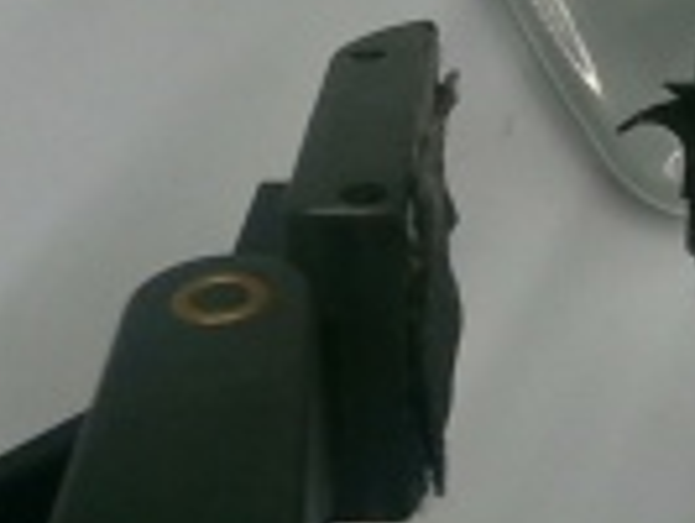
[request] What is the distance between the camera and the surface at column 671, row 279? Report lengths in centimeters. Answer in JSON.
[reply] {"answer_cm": 16.1}
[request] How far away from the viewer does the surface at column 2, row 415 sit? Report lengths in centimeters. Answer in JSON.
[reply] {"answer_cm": 14.9}
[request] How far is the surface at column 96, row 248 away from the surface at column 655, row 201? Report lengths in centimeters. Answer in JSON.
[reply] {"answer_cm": 7.8}
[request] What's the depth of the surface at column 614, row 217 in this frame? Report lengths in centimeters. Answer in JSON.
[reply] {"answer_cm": 16.2}
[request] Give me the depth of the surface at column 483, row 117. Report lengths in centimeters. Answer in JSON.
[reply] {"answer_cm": 16.4}
